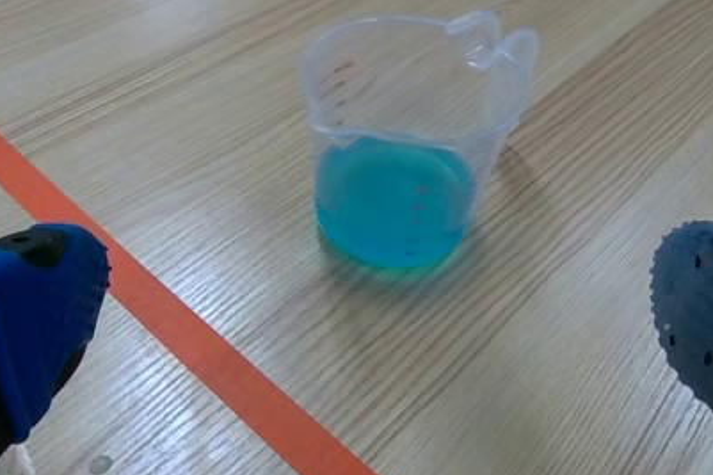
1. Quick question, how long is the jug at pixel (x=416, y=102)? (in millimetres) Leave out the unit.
113
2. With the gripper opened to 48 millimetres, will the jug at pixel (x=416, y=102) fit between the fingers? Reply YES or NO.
NO.
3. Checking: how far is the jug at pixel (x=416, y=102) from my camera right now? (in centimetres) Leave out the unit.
34.5
